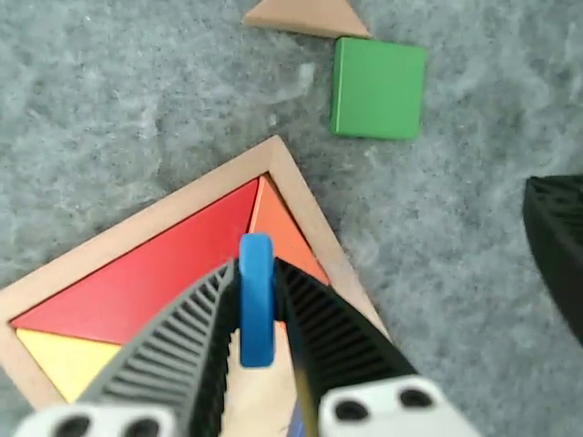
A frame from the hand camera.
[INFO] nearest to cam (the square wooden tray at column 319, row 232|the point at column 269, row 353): the point at column 269, row 353
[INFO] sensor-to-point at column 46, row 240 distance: 14.8 cm
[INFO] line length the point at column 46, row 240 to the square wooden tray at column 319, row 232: 9.8 cm
